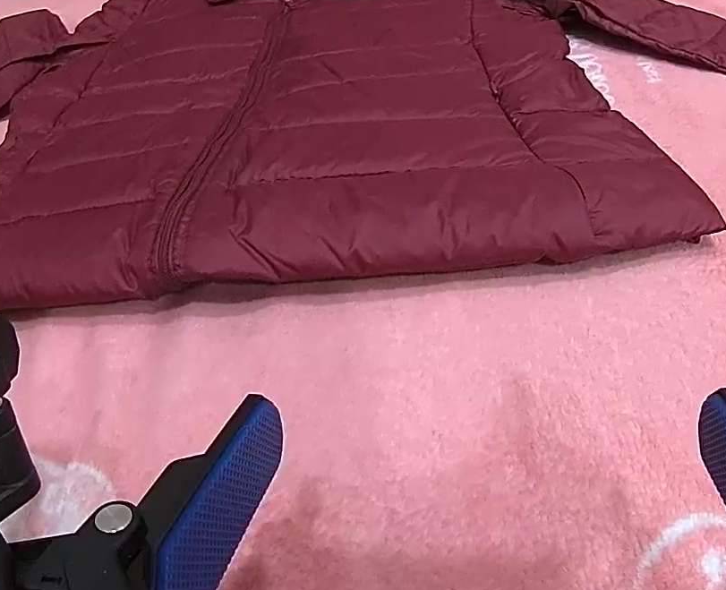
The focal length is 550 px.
(1) Which of these is closer to the viewer: point (x=462, y=143) or point (x=271, y=389)?
1) point (x=271, y=389)
2) point (x=462, y=143)
Solution: 1
(2) Tell which is farther away: point (x=293, y=123) or point (x=227, y=389).
1) point (x=293, y=123)
2) point (x=227, y=389)
Solution: 1
(3) Compute the norm of the vector from point (x=227, y=389) to point (x=271, y=389).
Solution: 1.8 cm.
(4) Range to point (x=241, y=192)?
1) 26.0 cm
2) 58.2 cm
3) 17.3 cm
4) 38.9 cm
Solution: 1
(5) depth of point (x=540, y=493)
1) 29.8 cm
2) 16.5 cm
3) 5.0 cm
4) 9.1 cm
Solution: 2
